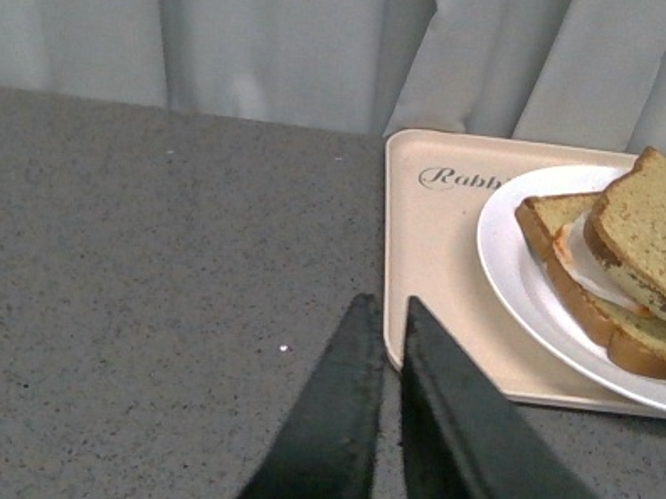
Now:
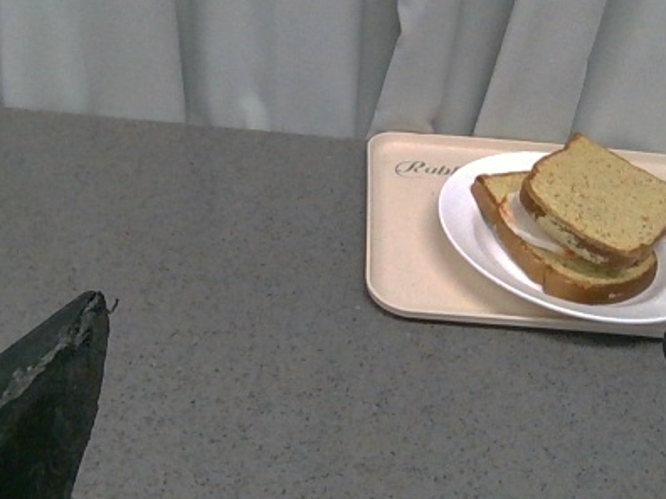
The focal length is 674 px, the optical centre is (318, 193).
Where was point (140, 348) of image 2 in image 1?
[84, 430]
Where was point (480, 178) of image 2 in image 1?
[528, 202]
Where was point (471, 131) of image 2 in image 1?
[511, 133]
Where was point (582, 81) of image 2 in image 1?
[653, 79]
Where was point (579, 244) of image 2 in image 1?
[665, 307]
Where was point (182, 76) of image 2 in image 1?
[163, 51]
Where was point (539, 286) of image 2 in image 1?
[603, 351]
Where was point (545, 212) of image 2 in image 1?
[621, 261]
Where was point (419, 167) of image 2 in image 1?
[448, 175]
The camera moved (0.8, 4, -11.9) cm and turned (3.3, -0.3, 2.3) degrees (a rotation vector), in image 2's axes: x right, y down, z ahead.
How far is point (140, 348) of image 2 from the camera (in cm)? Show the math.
In image 1: (84, 430)
Lens distortion: small
Corrected for the turn = (84, 430) rotated by (-3.3, 0.3, -2.3) degrees = (93, 484)
Disparity in y = 484 - 348 = 136 px
Pixels from centre = 484 - 193 = 291 px
Depth = (focal length * move down - pixels from centre * move ahead) / disparity = (674 * 4 - 291 * (-11.9)) / 136 = (2696 - (-3462.9)) / 136 = 6158.9 / 136 = 45.3 cm
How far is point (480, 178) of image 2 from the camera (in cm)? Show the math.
In image 1: (528, 202)
Lens distortion: small
Corrected for the turn = (528, 202) rotated by (-3.3, 0.3, -2.3) degrees = (533, 232)
Disparity in y = 232 - 178 = 54 px
Pixels from centre = 232 - 193 = 39 px
Depth = (focal length * move down - pixels from centre * move ahead) / disparity = (674 * 4 - 39 * (-11.9)) / 54 = (2696 - (-464.1)) / 54 = 3160.1 / 54 = 58.5 cm
